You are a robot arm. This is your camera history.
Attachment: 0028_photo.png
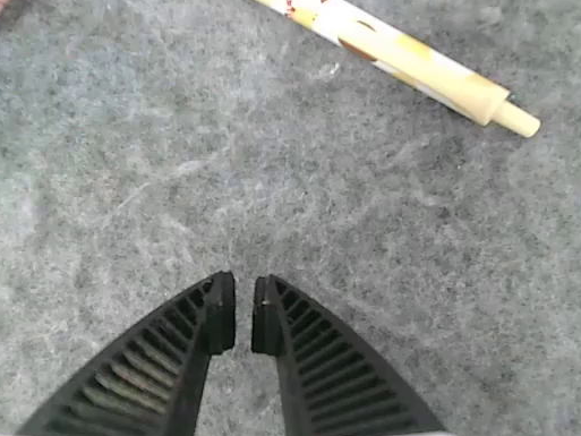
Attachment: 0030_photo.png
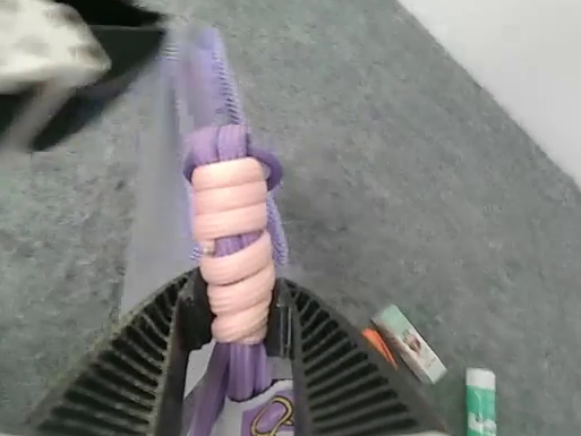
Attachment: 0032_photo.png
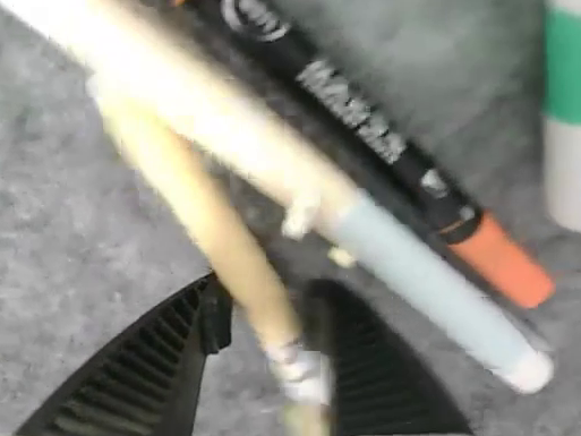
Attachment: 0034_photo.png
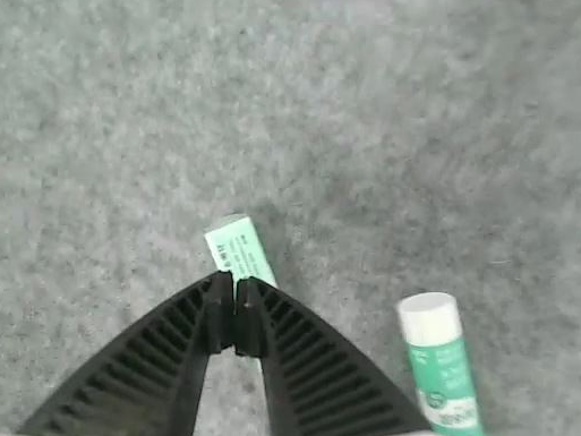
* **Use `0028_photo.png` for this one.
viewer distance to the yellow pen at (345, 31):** 5.3 inches
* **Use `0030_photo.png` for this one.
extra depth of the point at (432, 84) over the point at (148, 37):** 12.0 inches
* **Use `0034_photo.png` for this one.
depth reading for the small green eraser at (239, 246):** 6.4 inches
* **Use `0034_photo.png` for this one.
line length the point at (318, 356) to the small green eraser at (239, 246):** 2.5 inches
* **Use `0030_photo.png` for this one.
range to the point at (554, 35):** 16.7 inches
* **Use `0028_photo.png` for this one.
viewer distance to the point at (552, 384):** 5.4 inches
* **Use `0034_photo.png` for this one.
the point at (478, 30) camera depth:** 7.4 inches
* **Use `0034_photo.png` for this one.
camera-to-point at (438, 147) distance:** 7.4 inches
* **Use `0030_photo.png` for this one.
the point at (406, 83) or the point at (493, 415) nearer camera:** The point at (493, 415)
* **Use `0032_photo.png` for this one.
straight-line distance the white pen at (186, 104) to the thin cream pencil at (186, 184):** 0.7 inches
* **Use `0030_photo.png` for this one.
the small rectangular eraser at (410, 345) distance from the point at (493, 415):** 2.8 inches
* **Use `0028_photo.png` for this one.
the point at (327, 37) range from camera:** 5.5 inches
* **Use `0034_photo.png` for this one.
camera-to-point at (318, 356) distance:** 4.2 inches
